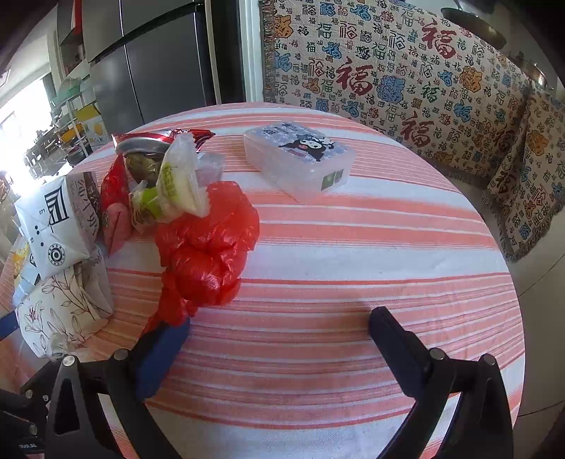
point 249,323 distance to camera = 11.2cm
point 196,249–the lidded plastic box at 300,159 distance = 9.9cm
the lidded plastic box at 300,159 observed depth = 15.0cm
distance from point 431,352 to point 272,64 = 79.8cm
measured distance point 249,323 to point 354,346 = 5.9cm
